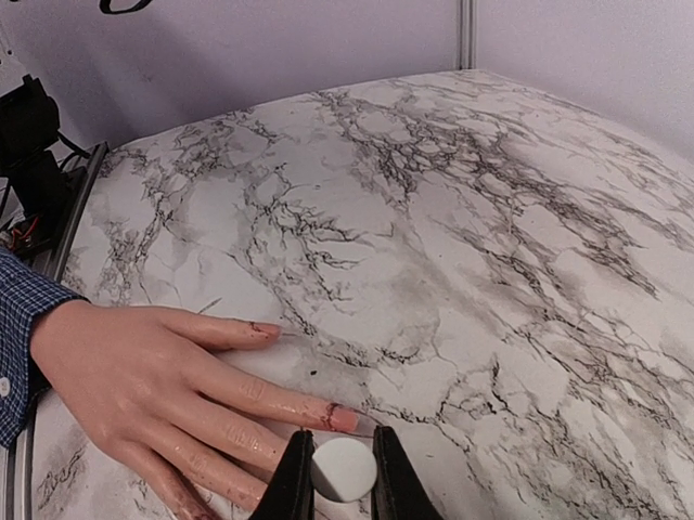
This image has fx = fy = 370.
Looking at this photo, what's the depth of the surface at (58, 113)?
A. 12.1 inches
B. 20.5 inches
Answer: A
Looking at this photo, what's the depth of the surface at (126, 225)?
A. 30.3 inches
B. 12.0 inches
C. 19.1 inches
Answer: B
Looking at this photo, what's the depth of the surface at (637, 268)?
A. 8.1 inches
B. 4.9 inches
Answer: A
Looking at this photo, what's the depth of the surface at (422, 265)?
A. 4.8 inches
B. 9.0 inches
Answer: B
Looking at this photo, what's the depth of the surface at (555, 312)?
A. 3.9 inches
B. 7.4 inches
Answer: B
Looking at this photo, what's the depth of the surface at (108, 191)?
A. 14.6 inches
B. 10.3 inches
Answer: A
